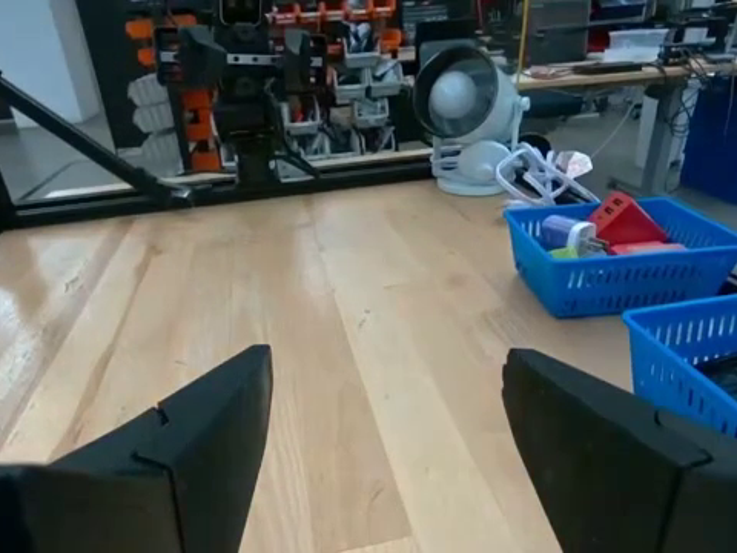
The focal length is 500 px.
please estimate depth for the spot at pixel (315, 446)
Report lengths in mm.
297
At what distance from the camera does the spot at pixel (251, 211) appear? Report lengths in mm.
680
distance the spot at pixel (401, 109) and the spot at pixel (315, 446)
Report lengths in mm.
2299
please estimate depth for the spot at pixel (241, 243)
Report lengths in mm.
580
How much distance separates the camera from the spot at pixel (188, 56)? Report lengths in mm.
481
